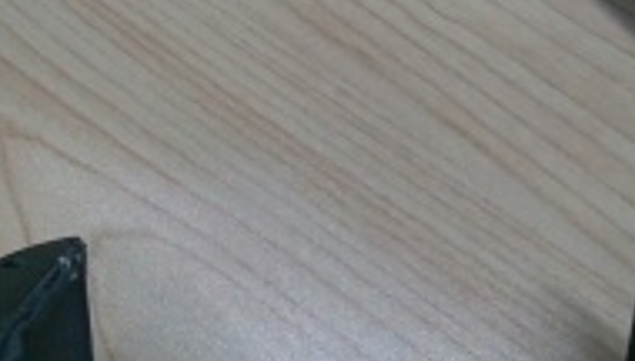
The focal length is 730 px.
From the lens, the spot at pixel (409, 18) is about 14 centimeters away.
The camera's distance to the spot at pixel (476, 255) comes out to 11 centimeters.
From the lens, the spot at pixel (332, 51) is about 14 centimeters away.
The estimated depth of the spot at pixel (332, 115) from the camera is 13 centimeters.
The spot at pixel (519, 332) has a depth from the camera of 11 centimeters.
